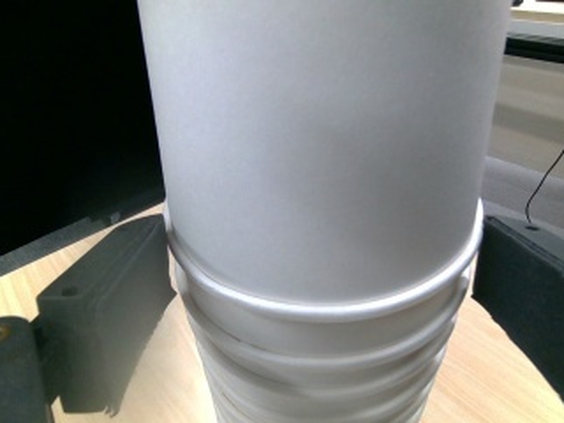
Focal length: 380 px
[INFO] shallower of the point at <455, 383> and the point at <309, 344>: The point at <309, 344>
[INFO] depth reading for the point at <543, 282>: 3 inches
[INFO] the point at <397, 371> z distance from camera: 3 inches
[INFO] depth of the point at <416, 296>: 3 inches
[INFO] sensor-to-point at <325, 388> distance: 3 inches
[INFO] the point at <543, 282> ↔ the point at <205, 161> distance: 3 inches
